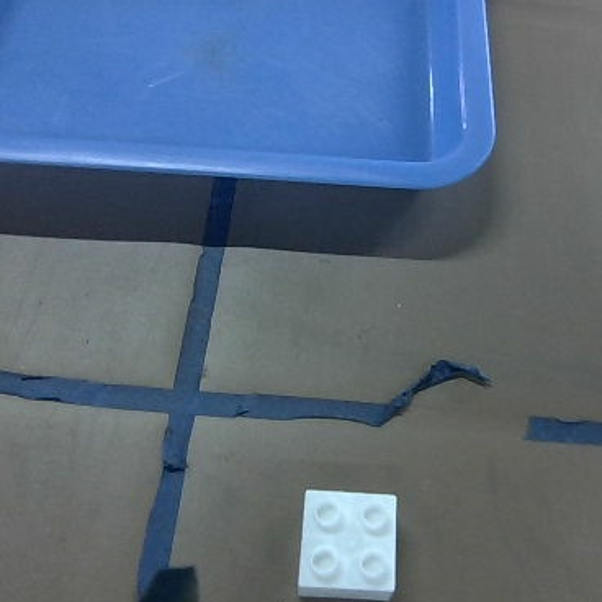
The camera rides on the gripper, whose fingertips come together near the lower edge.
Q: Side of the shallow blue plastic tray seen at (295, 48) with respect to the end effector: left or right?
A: left
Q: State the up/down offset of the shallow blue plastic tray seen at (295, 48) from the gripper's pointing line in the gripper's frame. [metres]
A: 0.171 metres up
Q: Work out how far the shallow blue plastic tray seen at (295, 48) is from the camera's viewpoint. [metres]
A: 0.392 metres
